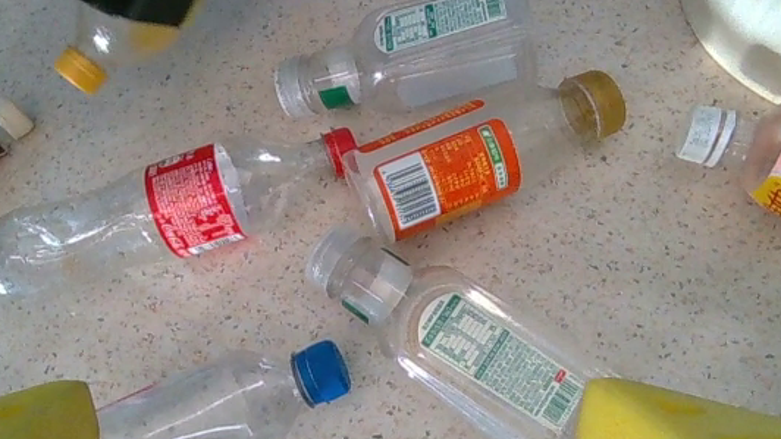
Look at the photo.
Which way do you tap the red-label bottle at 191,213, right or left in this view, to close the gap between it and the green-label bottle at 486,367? right
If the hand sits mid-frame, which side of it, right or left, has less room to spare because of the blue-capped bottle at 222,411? left
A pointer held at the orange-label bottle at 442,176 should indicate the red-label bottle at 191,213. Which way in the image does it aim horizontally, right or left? left
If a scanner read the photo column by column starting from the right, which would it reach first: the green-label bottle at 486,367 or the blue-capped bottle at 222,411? the green-label bottle
